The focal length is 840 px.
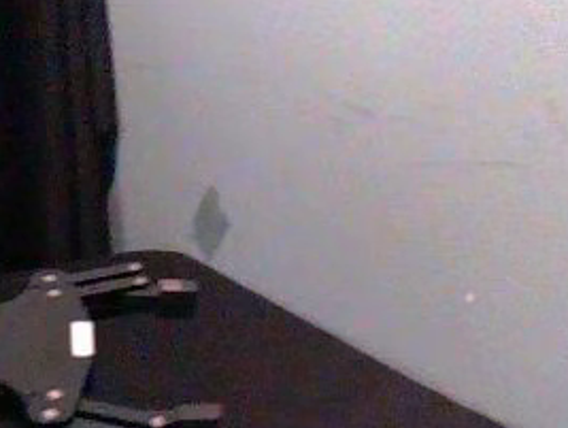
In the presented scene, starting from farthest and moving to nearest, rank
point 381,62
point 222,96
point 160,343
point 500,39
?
point 222,96 → point 160,343 → point 381,62 → point 500,39

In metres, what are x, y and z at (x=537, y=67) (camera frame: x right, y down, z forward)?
(0.142, -0.082, 0.487)

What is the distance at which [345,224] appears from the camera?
0.647 m

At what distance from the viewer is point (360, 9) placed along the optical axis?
1.965 feet

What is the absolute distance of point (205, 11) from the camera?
30.05 inches

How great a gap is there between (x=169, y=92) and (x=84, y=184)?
0.182 meters

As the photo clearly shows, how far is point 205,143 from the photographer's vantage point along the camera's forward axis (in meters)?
0.800

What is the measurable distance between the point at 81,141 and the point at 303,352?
1.410 feet

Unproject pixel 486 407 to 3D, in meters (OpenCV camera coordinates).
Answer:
(0.134, 0.129, 0.552)

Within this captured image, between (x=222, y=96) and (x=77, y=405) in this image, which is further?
(x=222, y=96)

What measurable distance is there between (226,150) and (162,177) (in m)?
0.133

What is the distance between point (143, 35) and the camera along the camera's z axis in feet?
2.838

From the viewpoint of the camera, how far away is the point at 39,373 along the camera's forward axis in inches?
12.72

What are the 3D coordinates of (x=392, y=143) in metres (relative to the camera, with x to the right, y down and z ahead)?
(0.075, -0.048, 0.592)

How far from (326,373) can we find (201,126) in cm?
30.1

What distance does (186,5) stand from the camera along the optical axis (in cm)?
78.9

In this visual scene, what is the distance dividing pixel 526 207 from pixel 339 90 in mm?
184

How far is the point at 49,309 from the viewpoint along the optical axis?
1.157 ft

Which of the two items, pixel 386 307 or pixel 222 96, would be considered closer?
pixel 386 307

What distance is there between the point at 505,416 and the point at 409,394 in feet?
0.216

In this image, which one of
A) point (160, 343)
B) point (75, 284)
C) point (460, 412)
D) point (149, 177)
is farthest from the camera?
point (149, 177)

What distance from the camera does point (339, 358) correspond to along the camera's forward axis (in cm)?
62.8

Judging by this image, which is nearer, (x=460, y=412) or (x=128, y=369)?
(x=460, y=412)
